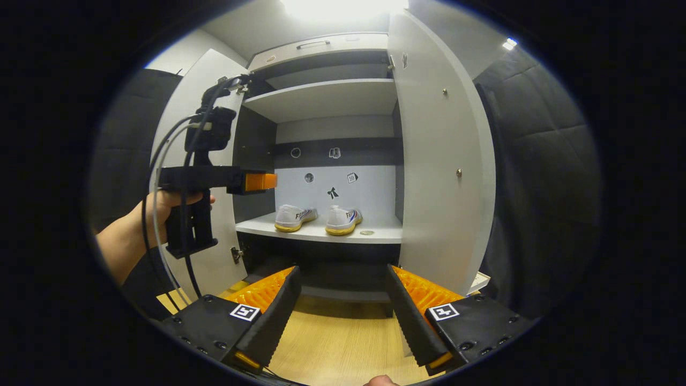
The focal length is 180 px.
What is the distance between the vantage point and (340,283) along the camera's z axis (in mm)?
443

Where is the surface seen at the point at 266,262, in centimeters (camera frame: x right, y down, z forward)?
(-28.8, 27.2, 53.8)

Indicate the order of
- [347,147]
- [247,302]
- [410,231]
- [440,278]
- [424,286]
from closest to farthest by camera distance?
[247,302] → [424,286] → [440,278] → [410,231] → [347,147]

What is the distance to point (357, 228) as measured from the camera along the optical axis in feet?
1.481

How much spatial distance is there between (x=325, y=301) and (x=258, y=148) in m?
0.653

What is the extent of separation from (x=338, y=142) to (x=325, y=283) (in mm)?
554

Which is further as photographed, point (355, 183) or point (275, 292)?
point (355, 183)

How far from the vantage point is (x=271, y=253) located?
60.1 cm

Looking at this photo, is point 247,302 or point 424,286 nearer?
point 247,302

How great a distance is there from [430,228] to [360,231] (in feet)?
0.782

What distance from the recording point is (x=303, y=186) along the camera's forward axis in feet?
2.153

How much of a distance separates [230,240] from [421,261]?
0.466m

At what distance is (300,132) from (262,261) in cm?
58.9

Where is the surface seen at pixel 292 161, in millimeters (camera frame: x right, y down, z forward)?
(-209, -161, 649)

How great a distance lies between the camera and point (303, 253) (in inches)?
25.53

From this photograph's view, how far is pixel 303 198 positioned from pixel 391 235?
0.402m

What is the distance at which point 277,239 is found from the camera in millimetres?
656

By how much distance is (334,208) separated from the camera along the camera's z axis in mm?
398

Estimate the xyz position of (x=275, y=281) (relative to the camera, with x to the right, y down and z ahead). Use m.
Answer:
(-0.054, 0.074, 0.110)

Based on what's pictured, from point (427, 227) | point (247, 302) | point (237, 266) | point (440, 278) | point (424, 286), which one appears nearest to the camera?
point (247, 302)

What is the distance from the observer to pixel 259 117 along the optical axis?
0.505 meters

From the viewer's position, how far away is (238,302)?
2.82 inches

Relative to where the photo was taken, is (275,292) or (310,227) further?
(310,227)
